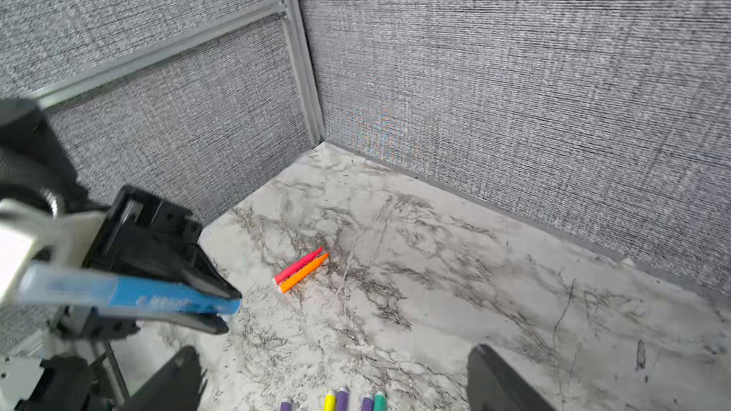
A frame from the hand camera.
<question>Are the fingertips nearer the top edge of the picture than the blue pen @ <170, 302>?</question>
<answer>No</answer>
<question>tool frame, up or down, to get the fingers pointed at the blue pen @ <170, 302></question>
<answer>Down</answer>
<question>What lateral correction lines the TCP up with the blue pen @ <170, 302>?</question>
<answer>10 centimeters to the left</answer>
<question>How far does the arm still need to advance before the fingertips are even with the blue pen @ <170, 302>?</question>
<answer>Around 8 centimeters</answer>
